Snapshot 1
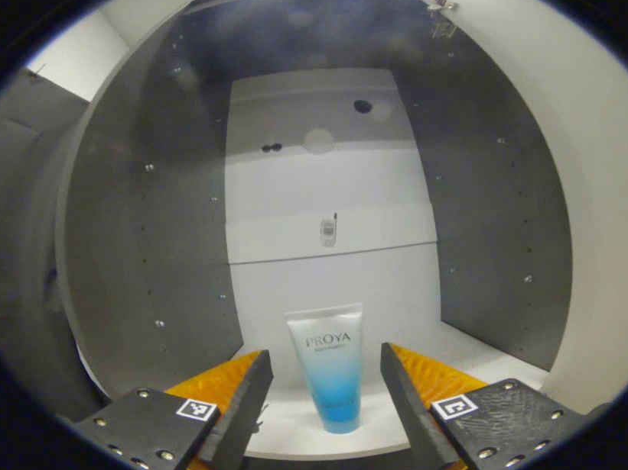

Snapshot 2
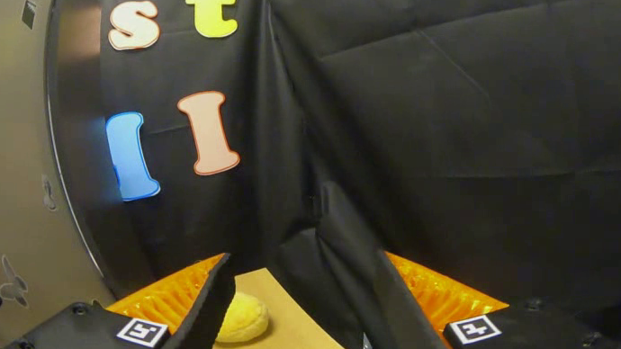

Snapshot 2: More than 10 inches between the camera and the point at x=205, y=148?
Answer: Yes
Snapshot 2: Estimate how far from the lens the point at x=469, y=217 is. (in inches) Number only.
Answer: 19.7
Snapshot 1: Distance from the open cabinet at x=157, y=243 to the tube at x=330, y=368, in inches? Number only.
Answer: 8.3
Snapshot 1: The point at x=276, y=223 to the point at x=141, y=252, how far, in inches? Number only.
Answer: 10.0
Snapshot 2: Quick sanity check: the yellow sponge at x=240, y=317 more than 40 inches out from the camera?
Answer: No
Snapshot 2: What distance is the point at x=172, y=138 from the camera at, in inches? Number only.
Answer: 29.0
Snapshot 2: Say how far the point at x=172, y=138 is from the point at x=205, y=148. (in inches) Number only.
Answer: 4.1
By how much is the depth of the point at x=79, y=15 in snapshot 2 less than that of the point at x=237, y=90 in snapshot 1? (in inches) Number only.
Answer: 7.3
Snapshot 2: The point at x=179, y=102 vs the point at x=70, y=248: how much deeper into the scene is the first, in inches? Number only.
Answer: 20.2
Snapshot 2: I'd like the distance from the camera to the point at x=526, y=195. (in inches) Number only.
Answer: 15.7
